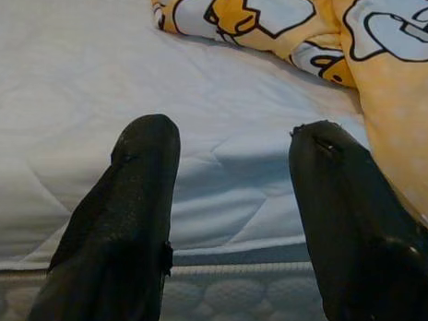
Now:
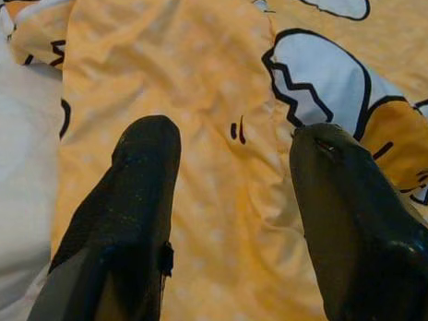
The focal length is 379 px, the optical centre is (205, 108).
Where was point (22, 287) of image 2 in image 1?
hidden
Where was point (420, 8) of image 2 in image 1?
out of view
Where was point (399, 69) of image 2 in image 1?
out of view
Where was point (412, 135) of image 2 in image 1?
out of view
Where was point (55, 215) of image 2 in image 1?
hidden
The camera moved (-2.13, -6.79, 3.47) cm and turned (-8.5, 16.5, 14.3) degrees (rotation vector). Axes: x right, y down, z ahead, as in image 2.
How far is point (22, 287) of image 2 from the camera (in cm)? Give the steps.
Match in image 1: hidden, so can't triangulate
Depth by eye: about 29.2 cm
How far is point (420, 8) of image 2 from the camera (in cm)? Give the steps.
Match in image 1: out of view, so can't triangulate
Depth by eye: about 55.4 cm
